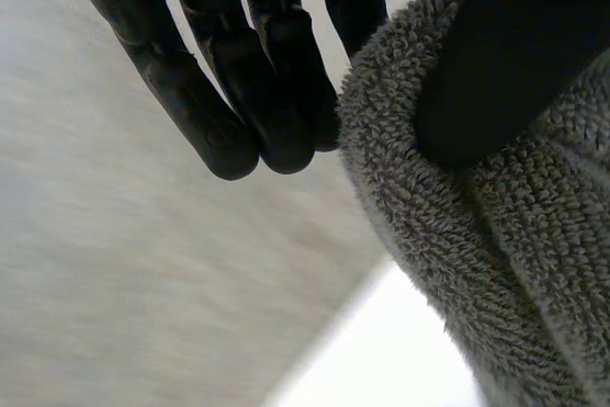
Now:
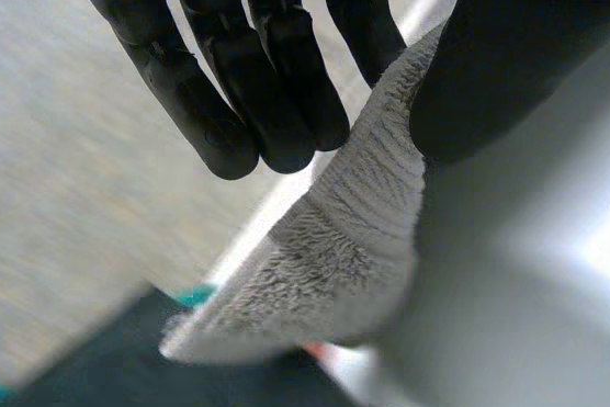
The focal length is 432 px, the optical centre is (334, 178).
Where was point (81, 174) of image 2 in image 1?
[33, 405]
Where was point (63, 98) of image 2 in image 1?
[36, 308]
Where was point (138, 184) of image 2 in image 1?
out of view
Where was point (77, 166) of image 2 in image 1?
[30, 394]
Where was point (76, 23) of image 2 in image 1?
[74, 224]
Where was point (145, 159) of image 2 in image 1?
[118, 385]
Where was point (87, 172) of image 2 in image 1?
[41, 402]
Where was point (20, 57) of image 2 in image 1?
out of view
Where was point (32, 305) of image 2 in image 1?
out of view
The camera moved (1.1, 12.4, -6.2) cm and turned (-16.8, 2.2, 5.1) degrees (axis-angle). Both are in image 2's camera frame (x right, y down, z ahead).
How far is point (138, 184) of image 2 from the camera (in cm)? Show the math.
Same point in image 1: out of view, so can't triangulate
Depth by eye ≈ 54.9 cm
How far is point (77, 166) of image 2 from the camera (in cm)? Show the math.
Same point in image 1: (30, 394)
Lens distortion: small
Without the rotation = (30, 394) rotated by (16.8, -2.2, -5.1) degrees = (51, 280)
Parallax in y = 280 - 166 = 114 px
Pixels from centre = 280 - 178 = 102 px
Depth = (focal length * move down - pixels from centre * move ahead) / parallax = (432 * 12.4 - 102 * (-6.2)) / 114 = (5356.8 - (-632.4)) / 114 = 5989.2 / 114 = 52.5 cm
